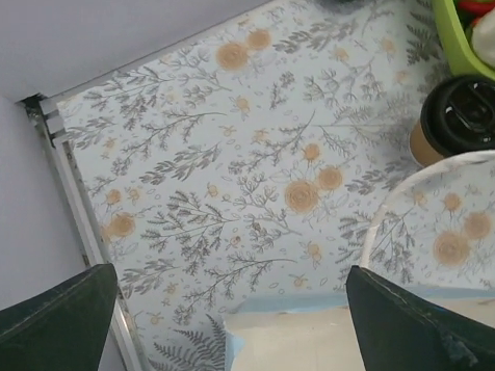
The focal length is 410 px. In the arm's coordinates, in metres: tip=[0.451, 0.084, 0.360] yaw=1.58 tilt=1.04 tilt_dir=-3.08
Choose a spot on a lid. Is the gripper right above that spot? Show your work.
Lid: pixel (468, 112)
Going straight down, the gripper lands at: (260, 287)
Offset right in the image ≈ 0.201 m
Offset up in the image ≈ 0.164 m
Image right, in the arm's axes = (cos(yaw), sin(yaw)) = (cos(1.58), sin(1.58)) = (-0.009, 1.000)
Image up, in the arm's axes = (-sin(yaw), cos(yaw)) = (-1.000, -0.009)
Move = offset right × image right + offset up × image up = 0.201 × (-0.009, 1.000) + 0.164 × (-1.000, -0.009) = (-0.166, 0.200) m
Goal = tip + move = (0.451, 0.084) + (-0.166, 0.200) = (0.285, 0.284) m
Length of the move = √((-0.166)² + 0.200²) = 0.260 m
Lined up (within 0.02 m)? 0.260 ≥ 0.02, so no
